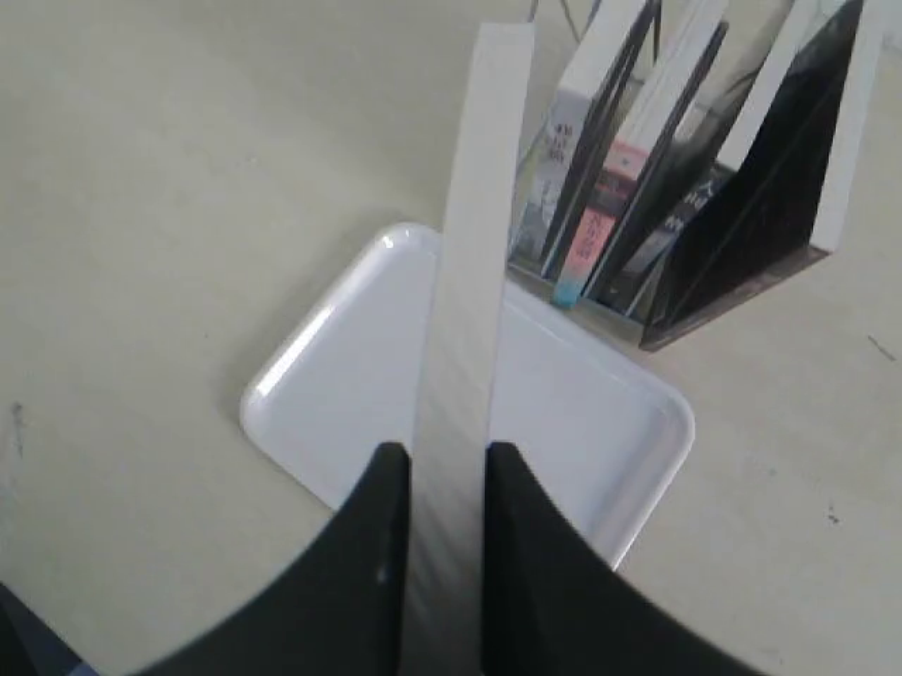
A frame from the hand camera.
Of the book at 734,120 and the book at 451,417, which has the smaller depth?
the book at 451,417
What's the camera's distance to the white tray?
46.1 cm
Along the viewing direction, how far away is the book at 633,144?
30.1 cm
